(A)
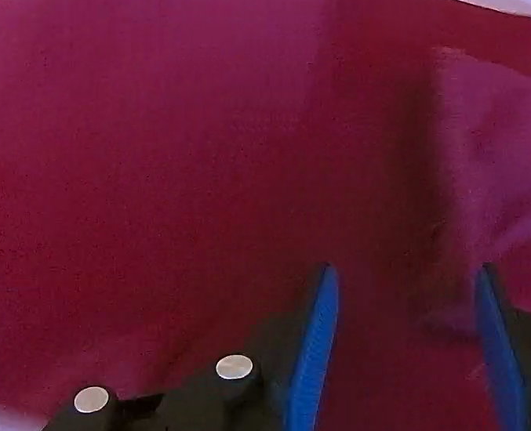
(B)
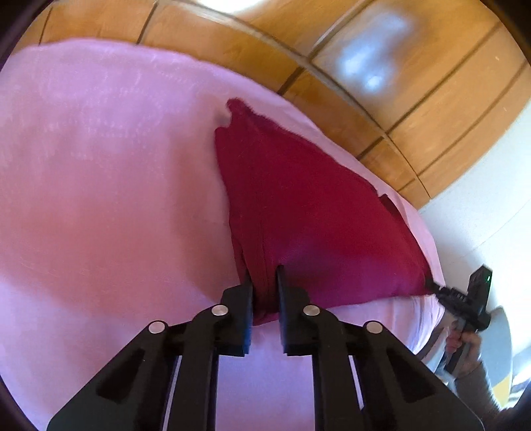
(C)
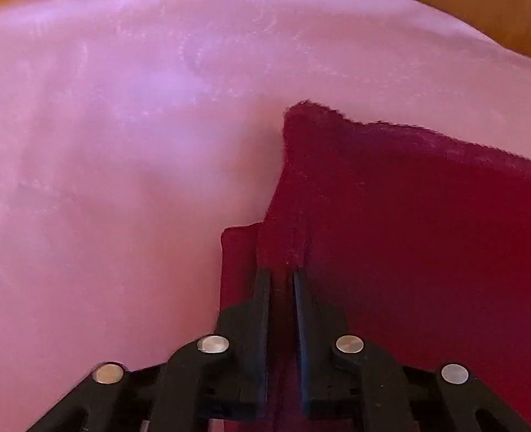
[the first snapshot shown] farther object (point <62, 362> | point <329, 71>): point <329, 71>
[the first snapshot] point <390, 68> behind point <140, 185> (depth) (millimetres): 26
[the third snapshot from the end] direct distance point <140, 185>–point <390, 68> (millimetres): 96
